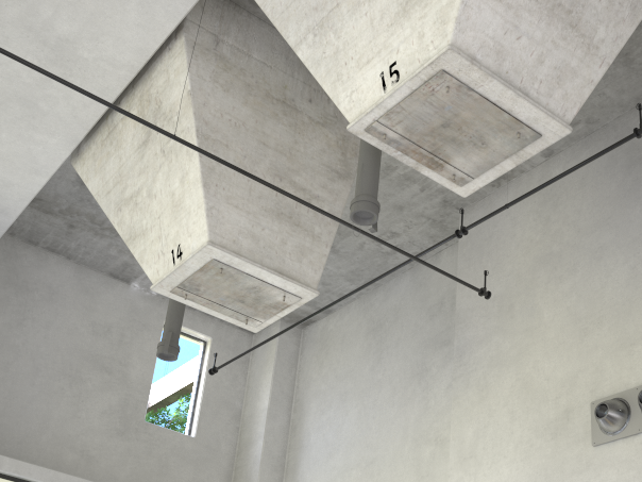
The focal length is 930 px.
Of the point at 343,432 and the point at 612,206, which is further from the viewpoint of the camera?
the point at 343,432

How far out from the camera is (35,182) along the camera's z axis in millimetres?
11293

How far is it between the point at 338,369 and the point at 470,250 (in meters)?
3.33

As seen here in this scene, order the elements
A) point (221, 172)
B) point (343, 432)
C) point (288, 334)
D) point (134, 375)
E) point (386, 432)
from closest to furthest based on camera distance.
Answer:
point (221, 172) < point (386, 432) < point (343, 432) < point (134, 375) < point (288, 334)

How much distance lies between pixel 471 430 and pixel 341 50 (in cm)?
488

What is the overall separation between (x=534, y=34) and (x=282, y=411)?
360 inches

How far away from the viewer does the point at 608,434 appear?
28.1 ft

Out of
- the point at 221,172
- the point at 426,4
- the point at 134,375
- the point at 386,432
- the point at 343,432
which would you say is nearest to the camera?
the point at 426,4

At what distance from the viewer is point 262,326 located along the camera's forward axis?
9.39m

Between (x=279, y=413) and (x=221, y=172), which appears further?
(x=279, y=413)

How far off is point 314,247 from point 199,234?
3.83 ft

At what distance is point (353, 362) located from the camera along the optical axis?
13.7 metres

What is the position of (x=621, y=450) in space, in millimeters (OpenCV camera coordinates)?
(2773, 1924, 8394)

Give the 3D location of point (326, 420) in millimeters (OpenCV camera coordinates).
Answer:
(85, 2653, 13611)

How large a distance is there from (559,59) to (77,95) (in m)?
5.32

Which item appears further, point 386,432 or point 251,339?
point 251,339

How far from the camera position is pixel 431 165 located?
7.18 metres

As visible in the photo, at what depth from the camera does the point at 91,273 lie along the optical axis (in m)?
14.3

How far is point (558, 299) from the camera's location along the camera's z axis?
32.6ft

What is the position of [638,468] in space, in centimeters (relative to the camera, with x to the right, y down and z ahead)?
(285, 204, 815)

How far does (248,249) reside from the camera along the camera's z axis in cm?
847

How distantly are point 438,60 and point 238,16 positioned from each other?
382 centimetres

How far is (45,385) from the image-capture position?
13157 millimetres
